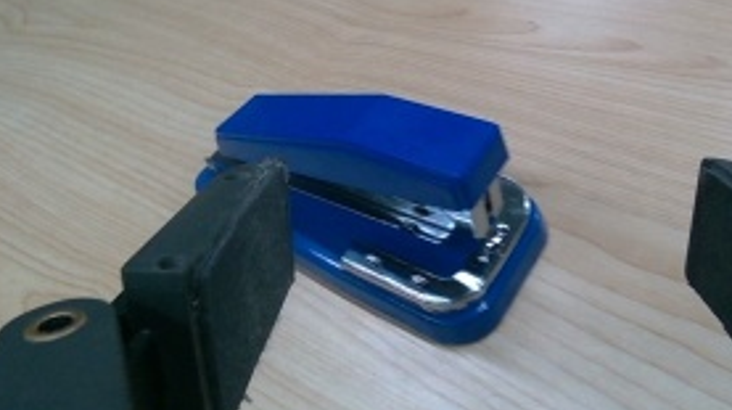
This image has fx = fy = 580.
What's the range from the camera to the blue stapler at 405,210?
Approximately 7.0 inches.
